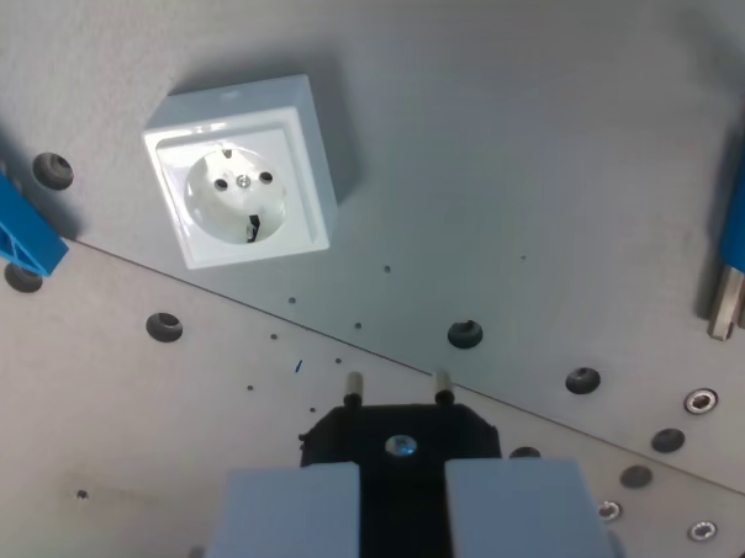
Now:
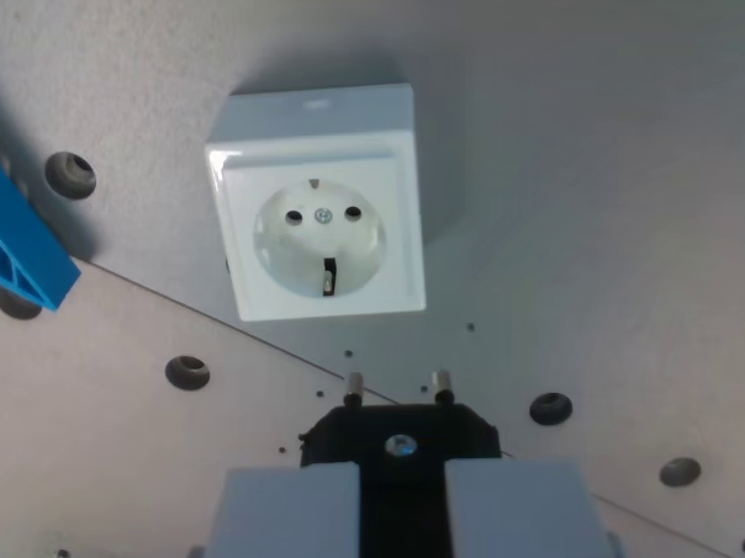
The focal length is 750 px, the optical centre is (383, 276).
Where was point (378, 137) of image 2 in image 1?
[269, 114]
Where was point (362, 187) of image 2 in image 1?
[261, 153]
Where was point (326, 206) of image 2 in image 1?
[244, 173]
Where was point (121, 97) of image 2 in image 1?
[85, 106]
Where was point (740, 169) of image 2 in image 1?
[580, 118]
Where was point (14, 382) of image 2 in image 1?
[27, 347]
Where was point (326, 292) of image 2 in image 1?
[249, 239]
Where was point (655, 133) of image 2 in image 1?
[506, 95]
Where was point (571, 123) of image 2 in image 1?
[438, 94]
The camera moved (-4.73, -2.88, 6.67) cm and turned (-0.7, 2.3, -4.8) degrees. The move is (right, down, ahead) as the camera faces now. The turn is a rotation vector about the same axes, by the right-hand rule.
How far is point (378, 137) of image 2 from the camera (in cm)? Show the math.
In image 1: (269, 114)
Lens distortion: small
Without the rotation = (269, 114) rotated by (0.7, -2.3, 4.8) degrees = (252, 93)
Disparity in x = 252 - 378 = -126 px
Pixels from centre = 252 - 383 = -131 px
Depth = (focal length × move right - pixels from centre × move ahead) / disparity = (750 × (-4.73) - (-131) × 6.67) / (-126) = (-3547.5 - (-873.77)) / (-126) = -2673.73 / (-126) = 21.2 cm
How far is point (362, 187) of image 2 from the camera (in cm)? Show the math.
In image 1: (261, 153)
Lens distortion: small
Without the rotation = (261, 153) rotated by (0.7, -2.3, 4.8) degrees = (241, 132)
Disparity in x = 241 - 362 = -121 px
Pixels from centre = 241 - 383 = -142 px
Depth = (focal length × move right - pixels from centre × move ahead) / disparity = (750 × (-4.73) - (-142) × 6.67) / (-121) = (-3547.5 - (-947.14)) / (-121) = -2600.36 / (-121) = 21.5 cm
